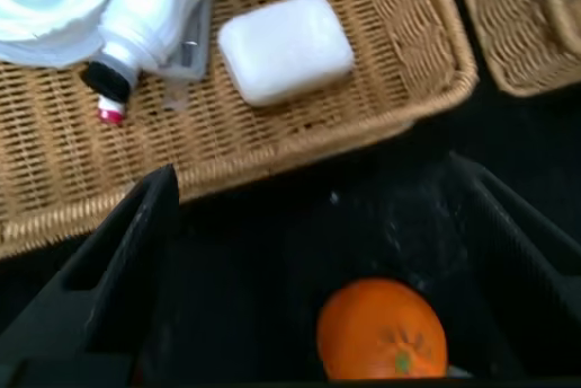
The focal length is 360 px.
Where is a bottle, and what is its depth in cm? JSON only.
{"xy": [145, 16], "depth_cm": 19.5}
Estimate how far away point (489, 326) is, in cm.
27.0
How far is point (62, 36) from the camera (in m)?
0.207
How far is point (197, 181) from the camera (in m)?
0.185
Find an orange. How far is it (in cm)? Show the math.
Location: (381, 333)
Opposite edges: (317, 330), (441, 327)
Size in the image = √((441 - 317)² + (330 - 327)²) = 124 px
Actual size ≈ 6.8 cm
Distance = focal length · actual size / size in the image = 360 · 6.8 / 124 = 19.7 cm
